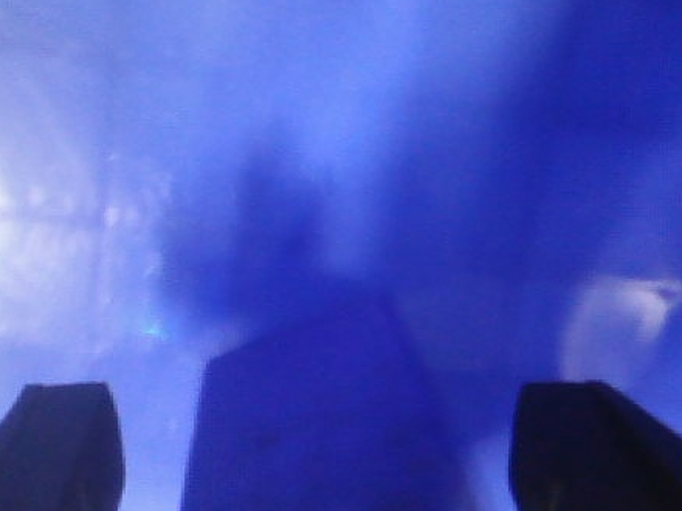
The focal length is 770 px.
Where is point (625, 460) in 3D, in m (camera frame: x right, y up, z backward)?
(0.032, -0.023, -0.088)

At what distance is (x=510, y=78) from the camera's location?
17.2cm

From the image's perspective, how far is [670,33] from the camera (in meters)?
0.174

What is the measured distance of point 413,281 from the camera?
0.593ft

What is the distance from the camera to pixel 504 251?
0.182 metres

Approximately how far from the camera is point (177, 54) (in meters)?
0.160

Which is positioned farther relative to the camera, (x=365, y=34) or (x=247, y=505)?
(x=365, y=34)

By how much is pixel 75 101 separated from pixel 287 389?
0.249 feet

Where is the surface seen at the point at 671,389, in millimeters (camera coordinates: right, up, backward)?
(82, -33, -196)

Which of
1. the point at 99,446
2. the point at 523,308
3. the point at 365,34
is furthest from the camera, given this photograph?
the point at 523,308

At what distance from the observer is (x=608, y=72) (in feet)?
0.572

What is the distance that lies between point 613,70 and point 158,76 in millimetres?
101

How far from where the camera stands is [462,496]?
0.112 metres

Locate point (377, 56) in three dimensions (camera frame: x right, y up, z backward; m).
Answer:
(0.008, 0.044, -0.166)

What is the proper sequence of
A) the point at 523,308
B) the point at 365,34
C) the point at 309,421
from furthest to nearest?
the point at 523,308, the point at 365,34, the point at 309,421

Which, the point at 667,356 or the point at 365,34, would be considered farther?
the point at 667,356

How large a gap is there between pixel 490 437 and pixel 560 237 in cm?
5.2

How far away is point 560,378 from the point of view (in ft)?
0.606

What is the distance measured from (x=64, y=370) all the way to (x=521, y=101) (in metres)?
0.120

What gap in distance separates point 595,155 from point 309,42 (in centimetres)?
7.1

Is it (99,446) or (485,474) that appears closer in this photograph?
(99,446)

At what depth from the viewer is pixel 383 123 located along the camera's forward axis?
170 millimetres

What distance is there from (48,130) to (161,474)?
0.084 m
